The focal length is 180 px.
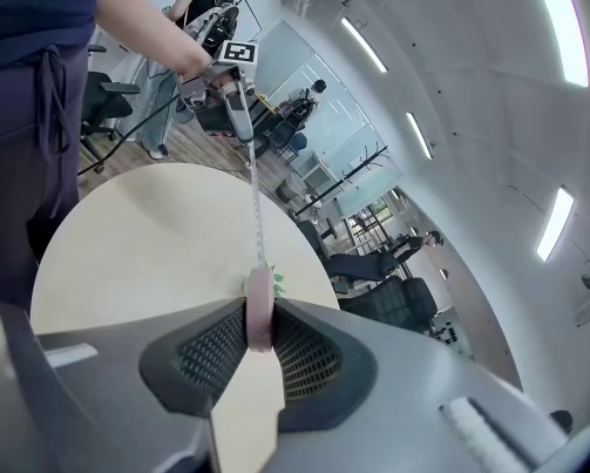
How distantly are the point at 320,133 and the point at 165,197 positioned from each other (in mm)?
4506

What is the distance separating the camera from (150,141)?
1.078m

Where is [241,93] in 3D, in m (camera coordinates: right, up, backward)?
(-0.080, 0.229, -0.220)

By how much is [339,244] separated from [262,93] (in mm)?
3950

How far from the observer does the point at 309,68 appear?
302.6 cm

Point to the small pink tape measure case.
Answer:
(259,312)

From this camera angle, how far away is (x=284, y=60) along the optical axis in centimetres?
285.1

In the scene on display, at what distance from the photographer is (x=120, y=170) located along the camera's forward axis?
0.881 m

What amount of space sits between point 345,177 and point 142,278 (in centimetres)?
262.4

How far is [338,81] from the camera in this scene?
3236 mm

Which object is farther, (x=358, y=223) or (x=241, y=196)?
(x=358, y=223)

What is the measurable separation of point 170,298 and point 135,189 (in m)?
0.265

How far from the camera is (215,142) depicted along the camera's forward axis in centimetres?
216.6

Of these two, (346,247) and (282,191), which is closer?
(282,191)

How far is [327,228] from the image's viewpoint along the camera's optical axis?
399.8 centimetres

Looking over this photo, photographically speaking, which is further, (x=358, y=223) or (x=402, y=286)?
(x=358, y=223)

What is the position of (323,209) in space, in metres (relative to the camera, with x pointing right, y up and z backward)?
(0.713, 0.665, -4.422)

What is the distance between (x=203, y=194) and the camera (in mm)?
488
